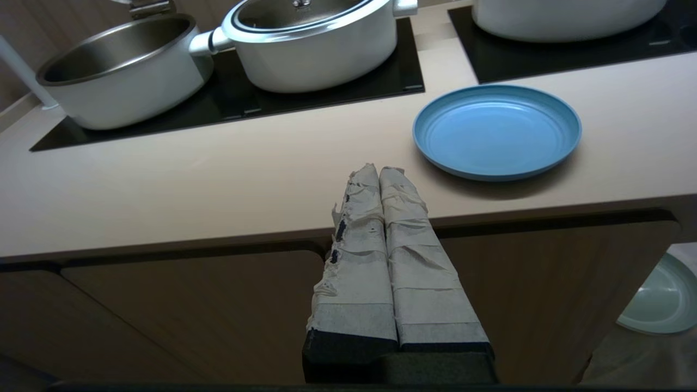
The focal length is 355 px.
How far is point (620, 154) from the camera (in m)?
0.401
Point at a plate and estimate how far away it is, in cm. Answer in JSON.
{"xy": [497, 128], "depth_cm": 46.8}
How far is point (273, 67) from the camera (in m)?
0.608
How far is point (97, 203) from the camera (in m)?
0.548
